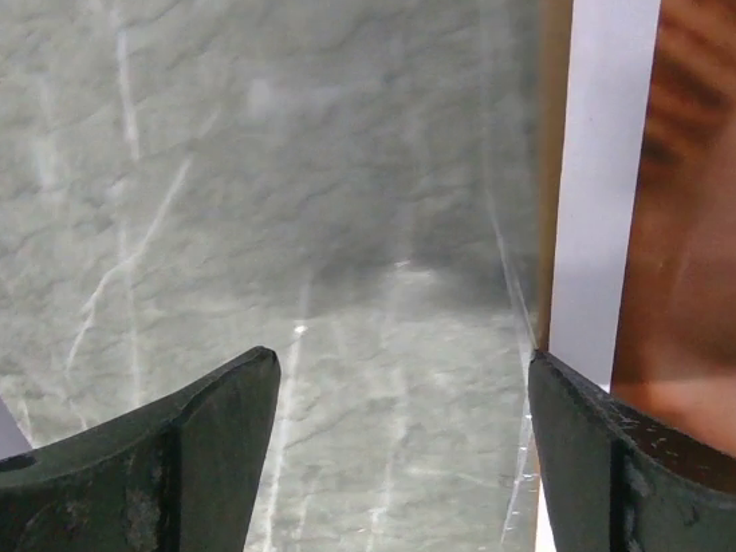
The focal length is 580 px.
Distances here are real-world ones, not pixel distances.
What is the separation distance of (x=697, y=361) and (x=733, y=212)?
0.127 ft

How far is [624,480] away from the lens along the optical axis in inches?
2.96

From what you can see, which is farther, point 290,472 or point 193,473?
point 290,472

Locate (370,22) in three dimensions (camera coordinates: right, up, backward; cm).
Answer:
(0.1, 5.4, -12.4)

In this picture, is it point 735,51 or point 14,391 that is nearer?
point 735,51

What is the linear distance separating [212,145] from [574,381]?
0.102 metres

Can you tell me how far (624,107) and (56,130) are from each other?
139 mm

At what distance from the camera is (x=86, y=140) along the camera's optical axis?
157mm

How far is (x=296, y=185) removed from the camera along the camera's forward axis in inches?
5.77

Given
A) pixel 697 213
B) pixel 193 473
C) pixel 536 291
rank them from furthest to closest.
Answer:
pixel 536 291 → pixel 697 213 → pixel 193 473

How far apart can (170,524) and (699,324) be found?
119 millimetres

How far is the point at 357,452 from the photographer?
185 mm

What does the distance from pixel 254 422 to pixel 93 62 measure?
9.4cm

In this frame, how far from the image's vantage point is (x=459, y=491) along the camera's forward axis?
0.597 feet

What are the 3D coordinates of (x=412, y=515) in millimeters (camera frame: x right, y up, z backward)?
(15, -81, -193)

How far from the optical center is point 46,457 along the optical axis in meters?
0.083

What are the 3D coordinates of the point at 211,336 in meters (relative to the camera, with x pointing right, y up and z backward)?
(-0.046, -0.018, -0.178)

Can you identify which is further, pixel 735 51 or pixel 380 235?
pixel 380 235

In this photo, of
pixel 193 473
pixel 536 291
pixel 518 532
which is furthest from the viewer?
pixel 518 532

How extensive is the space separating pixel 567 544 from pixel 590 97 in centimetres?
8.9

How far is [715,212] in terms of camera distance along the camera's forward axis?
0.388 feet

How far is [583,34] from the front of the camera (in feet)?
0.363

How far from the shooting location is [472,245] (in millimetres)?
141
